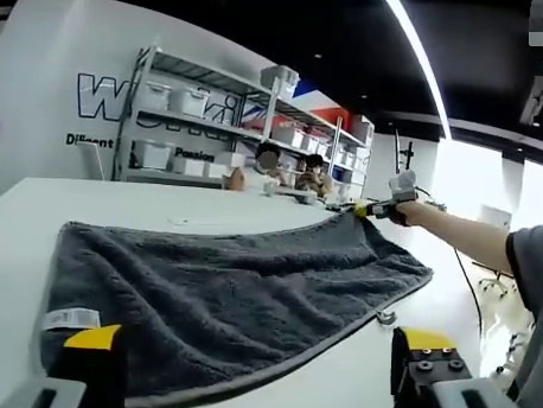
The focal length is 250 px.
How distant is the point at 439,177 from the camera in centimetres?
507.1

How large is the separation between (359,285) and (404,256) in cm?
21.7

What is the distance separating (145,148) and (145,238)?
6.819 ft

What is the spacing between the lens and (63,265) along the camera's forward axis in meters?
0.201

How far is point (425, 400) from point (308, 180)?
288.0 cm

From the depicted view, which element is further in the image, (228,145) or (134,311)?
(228,145)

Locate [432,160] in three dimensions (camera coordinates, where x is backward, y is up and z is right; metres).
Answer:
(-5.225, 1.120, 3.977)

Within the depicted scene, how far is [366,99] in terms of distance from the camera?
4.527 meters

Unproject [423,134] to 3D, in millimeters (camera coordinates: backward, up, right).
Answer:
(-5302, 1793, 3832)

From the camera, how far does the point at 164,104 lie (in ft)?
6.487

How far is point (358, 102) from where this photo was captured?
15.552ft

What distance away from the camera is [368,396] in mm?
139

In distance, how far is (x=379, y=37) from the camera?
2.379 metres

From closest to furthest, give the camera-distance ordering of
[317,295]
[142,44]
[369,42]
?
[317,295] < [142,44] < [369,42]

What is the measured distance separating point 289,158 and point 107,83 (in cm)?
266.4

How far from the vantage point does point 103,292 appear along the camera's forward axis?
18.4 cm

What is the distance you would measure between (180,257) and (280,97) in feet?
9.629

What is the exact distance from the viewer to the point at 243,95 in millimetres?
3099

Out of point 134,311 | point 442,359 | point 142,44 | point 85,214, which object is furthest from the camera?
point 142,44

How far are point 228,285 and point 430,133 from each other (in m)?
6.631

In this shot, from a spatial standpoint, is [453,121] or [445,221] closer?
[445,221]

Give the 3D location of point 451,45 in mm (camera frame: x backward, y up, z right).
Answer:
(-1984, 1968, 2182)

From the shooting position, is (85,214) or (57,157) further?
(57,157)
